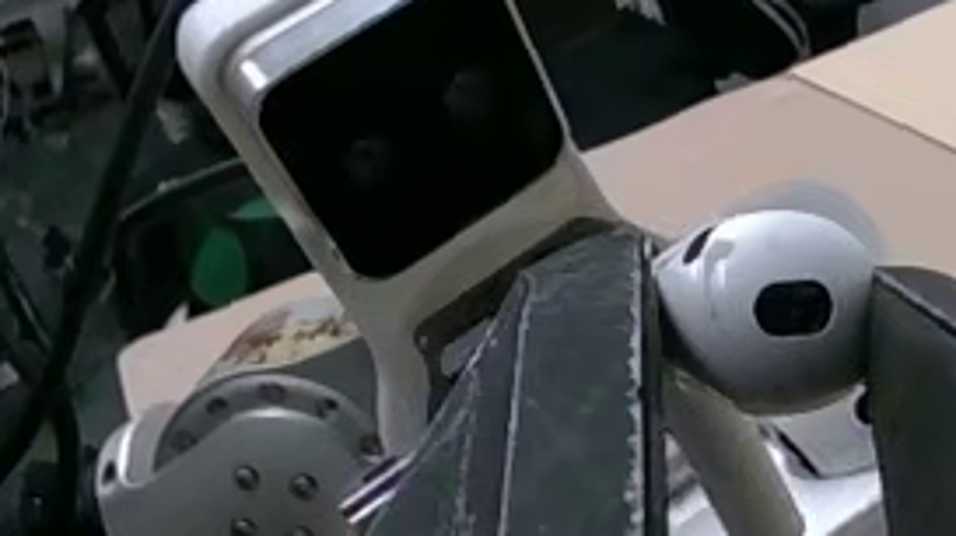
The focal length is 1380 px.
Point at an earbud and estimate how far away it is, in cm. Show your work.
Pixel: (761, 289)
Opposite edges: (765, 211), (765, 411)
Size in the image = 411 - 211 = 200 px
Physical size ≈ 1.5 cm
Distance = focal length × physical size / size in the image = 1380 × 1.5 / 200 = 10.3 cm
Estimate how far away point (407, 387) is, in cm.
22.1
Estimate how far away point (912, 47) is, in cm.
80.2
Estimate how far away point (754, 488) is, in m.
0.156
